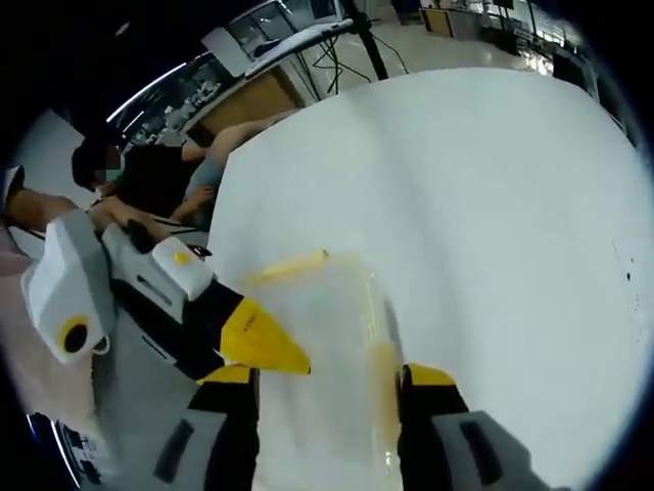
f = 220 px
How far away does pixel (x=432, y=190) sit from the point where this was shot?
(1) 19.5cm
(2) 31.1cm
(1)
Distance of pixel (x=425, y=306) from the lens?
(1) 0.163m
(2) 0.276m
(1)
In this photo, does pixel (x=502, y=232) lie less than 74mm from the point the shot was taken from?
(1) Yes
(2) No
(2)
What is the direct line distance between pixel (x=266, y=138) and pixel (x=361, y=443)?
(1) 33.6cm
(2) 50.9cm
(2)
